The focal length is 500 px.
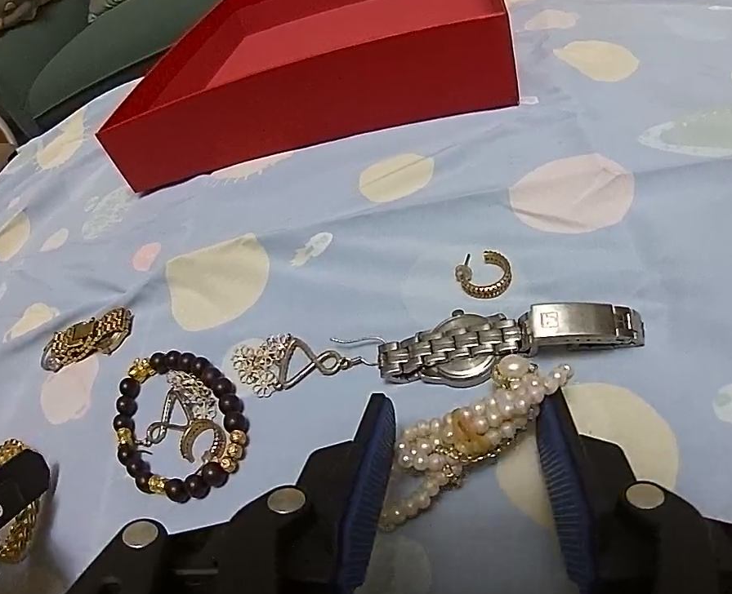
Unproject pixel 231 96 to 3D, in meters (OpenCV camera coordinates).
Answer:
(-0.071, -0.098, 0.233)

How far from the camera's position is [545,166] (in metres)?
0.19

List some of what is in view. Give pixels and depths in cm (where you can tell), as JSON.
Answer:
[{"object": "gold hoop earring", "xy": [485, 274]}, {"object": "dark bead bracelet", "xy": [180, 433]}, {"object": "pearl bracelet", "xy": [461, 437]}, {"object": "silver watch", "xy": [502, 343], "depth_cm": 14.3}]

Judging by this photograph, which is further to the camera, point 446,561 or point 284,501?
point 446,561

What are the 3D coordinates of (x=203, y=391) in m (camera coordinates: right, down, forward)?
(-0.060, 0.034, 0.175)

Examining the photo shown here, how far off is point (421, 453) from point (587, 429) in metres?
0.04

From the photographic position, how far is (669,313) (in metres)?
0.13

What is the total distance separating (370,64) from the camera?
0.21 m

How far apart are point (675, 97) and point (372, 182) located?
14.9 centimetres

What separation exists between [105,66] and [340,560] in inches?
47.91

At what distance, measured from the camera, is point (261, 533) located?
0.07 m

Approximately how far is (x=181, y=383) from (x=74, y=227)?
20.4 centimetres

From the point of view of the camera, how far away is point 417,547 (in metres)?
0.12

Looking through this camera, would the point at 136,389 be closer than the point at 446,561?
No

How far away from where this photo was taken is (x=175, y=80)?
0.33m

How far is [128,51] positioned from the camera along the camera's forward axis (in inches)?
36.85

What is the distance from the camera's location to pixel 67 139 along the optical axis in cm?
42.4

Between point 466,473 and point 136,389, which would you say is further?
point 136,389
